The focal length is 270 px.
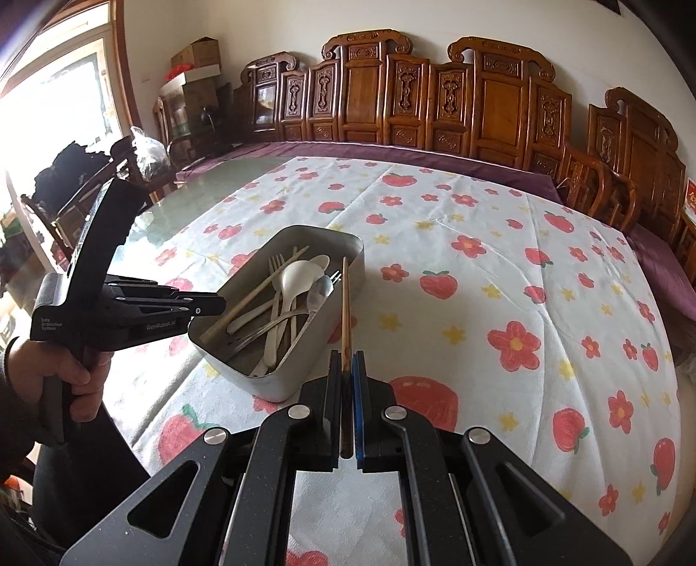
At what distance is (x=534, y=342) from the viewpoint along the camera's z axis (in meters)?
0.250

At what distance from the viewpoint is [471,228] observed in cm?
41.4

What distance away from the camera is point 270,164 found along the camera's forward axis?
76.0cm

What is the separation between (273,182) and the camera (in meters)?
0.628

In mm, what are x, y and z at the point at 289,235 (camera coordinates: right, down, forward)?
(-77, -79, 353)

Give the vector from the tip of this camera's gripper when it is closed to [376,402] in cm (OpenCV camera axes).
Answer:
(0.9, 0.2, -4.1)

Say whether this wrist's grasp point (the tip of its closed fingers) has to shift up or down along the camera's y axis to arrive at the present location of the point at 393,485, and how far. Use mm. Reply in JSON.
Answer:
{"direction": "down", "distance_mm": 118}

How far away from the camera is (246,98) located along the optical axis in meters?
1.422

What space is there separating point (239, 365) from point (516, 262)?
402 mm

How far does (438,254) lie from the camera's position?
36.8 centimetres

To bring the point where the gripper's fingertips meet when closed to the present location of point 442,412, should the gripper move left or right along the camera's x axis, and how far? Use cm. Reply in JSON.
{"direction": "right", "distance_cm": 8.5}

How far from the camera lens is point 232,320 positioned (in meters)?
0.301

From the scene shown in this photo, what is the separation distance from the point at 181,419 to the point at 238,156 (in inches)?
60.77

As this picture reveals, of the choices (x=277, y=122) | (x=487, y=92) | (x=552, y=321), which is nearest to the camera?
(x=552, y=321)

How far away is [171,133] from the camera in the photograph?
1.344 metres

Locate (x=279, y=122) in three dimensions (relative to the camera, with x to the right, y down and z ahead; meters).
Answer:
(-0.430, -1.096, 1.421)

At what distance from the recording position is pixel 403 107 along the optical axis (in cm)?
106.3

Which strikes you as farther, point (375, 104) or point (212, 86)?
point (212, 86)

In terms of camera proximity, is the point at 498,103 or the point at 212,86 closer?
the point at 498,103

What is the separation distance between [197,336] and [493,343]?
1.039 feet

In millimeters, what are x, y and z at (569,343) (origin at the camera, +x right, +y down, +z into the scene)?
(273, 60, 239)

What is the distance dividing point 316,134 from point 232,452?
5.332ft

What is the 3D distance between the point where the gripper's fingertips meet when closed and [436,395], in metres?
0.140

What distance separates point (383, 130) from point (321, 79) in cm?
50.5

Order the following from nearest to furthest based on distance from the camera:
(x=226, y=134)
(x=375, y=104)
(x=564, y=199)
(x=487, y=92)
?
1. (x=564, y=199)
2. (x=487, y=92)
3. (x=375, y=104)
4. (x=226, y=134)

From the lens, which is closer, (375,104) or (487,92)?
(487,92)

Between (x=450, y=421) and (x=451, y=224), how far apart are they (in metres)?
0.332
